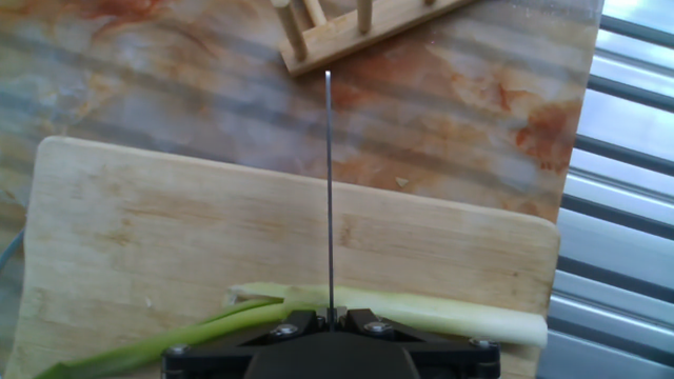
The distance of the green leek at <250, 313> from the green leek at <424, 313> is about eleven centimetres.
